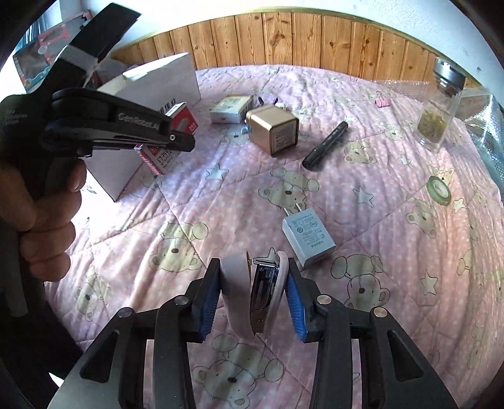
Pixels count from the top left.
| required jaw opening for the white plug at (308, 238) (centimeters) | 3.3 |
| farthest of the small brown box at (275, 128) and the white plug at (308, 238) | small brown box |
